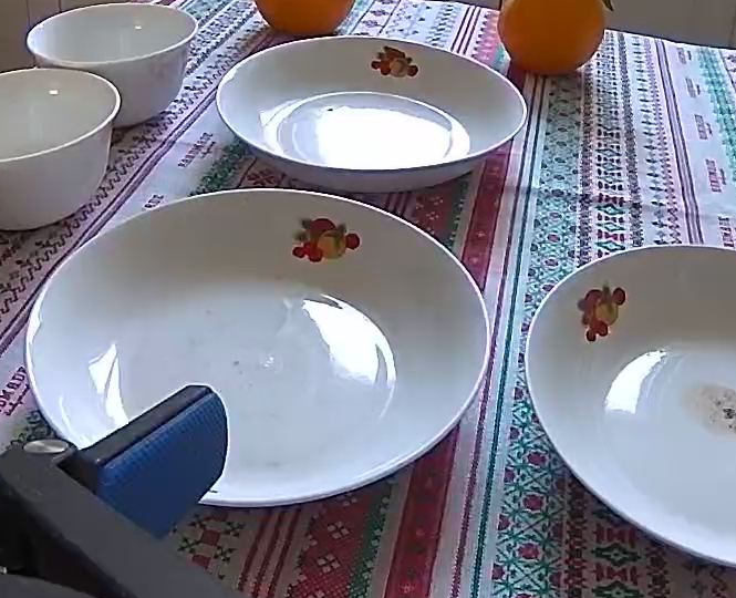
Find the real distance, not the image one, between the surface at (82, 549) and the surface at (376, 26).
0.632 metres
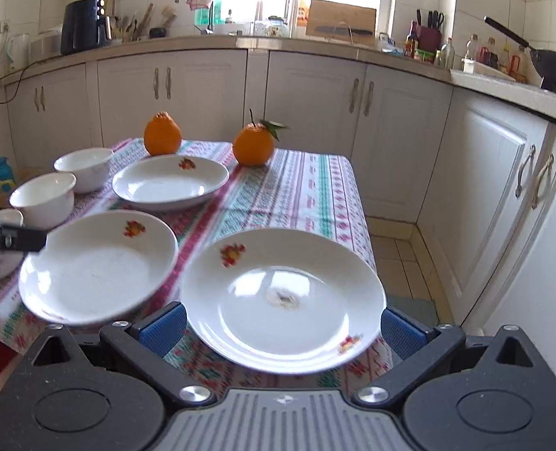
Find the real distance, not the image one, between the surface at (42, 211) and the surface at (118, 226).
0.122 metres
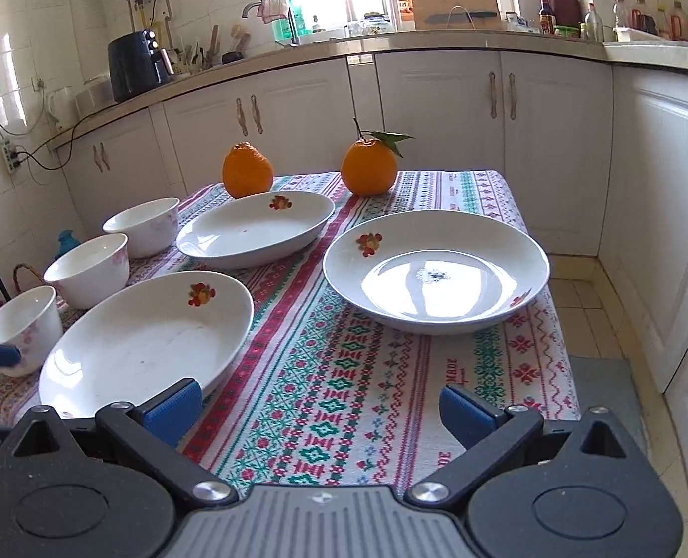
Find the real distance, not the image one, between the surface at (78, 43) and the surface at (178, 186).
1.332 metres
